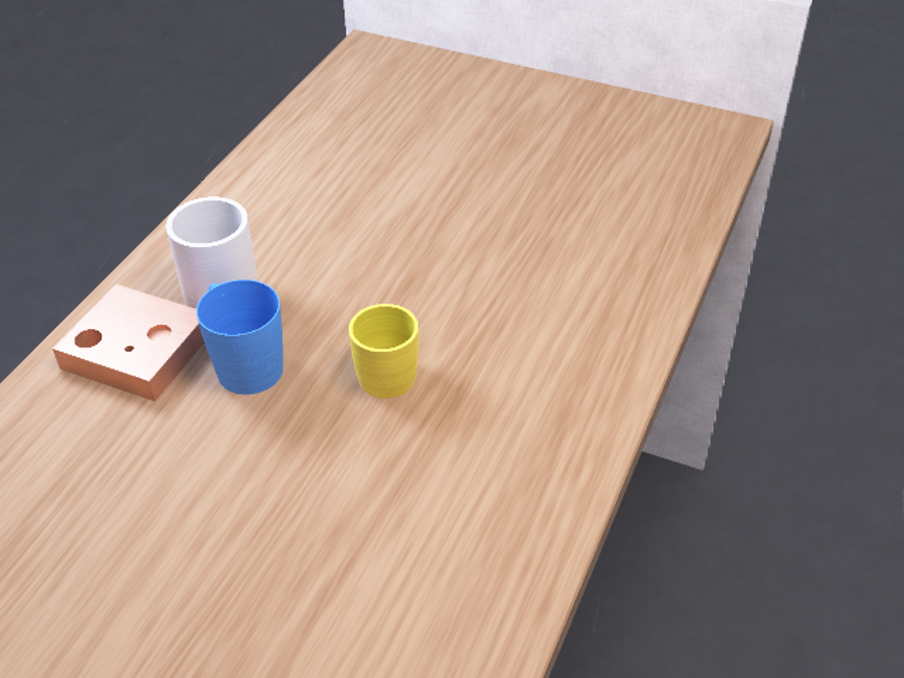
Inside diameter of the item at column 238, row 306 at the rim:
6.9 centimetres
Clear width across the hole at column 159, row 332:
2.2 centimetres
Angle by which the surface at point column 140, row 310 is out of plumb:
90 degrees
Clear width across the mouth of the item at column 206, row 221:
6.4 centimetres
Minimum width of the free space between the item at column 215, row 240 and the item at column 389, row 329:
12.8 centimetres
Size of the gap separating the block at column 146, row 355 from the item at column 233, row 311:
0.8 centimetres
